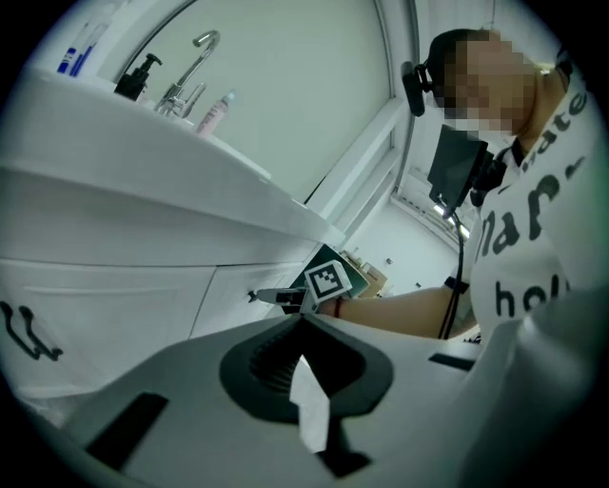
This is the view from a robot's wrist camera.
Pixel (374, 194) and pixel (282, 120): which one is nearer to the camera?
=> pixel (282, 120)
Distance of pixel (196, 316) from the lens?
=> 0.225 m
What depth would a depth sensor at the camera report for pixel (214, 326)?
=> 0.299 m
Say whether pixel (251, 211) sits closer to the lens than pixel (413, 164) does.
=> yes
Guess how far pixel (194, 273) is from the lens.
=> 0.167 m
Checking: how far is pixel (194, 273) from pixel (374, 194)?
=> 3.190 m
